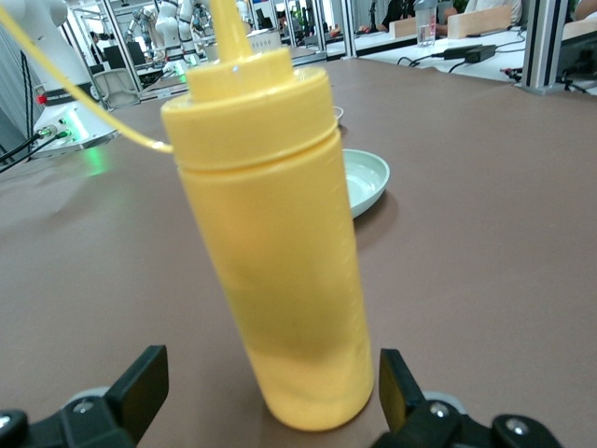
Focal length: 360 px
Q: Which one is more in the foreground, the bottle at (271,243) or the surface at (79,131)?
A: the bottle at (271,243)
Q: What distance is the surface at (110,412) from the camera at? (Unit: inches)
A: 4 in
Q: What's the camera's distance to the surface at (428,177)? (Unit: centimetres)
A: 42 cm
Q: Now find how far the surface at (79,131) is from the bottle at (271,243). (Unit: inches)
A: 42 in
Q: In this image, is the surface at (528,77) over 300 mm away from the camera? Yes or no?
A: yes
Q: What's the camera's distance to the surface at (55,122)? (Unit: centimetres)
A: 95 cm
